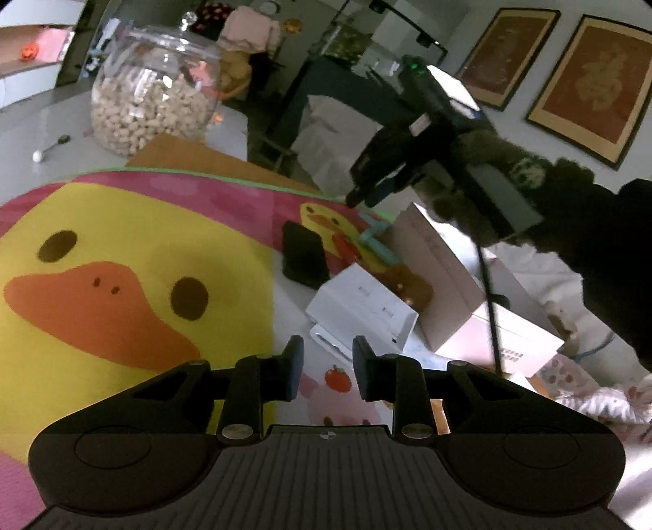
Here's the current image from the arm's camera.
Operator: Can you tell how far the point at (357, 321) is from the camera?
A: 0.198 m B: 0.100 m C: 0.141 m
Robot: A: 0.198 m
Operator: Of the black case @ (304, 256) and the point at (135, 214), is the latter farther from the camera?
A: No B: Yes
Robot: A: No
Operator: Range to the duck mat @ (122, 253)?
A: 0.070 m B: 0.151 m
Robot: B: 0.151 m
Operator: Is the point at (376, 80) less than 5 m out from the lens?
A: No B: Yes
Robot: B: Yes
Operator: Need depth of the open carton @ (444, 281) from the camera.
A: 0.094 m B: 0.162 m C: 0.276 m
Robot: C: 0.276 m
